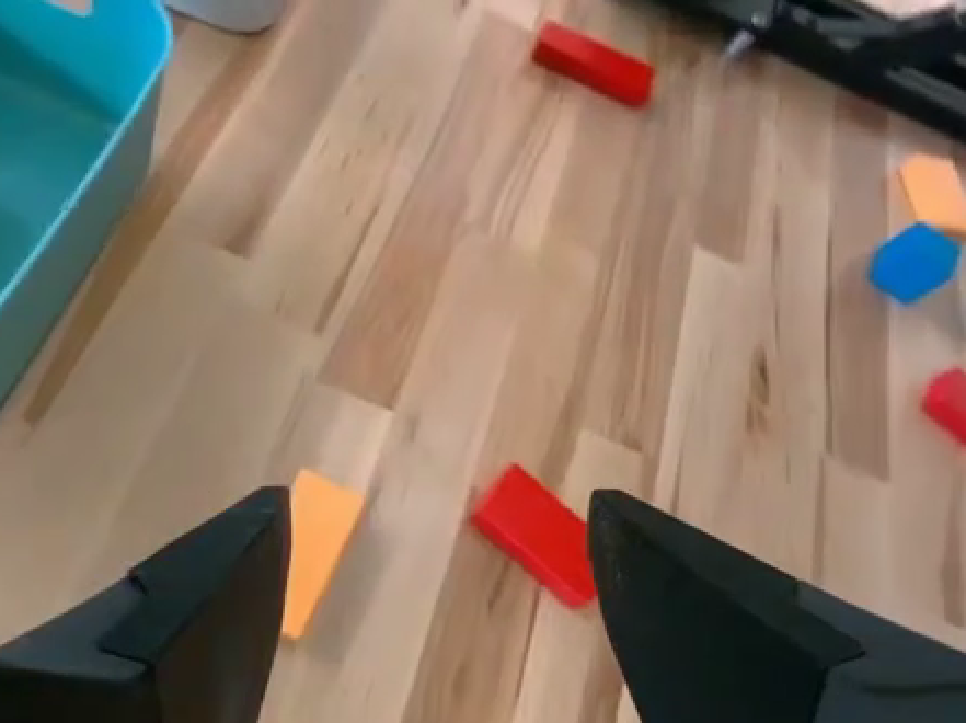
1. Suppose the orange block at (316, 546) is dragged straight away from the red block at (542, 533). Which way does it move in the camera's view, right or left?
left
2. If a wipe transition reveals the image starting from the left edge, is the gripper revealed after or before the red block at (542, 533)?
before
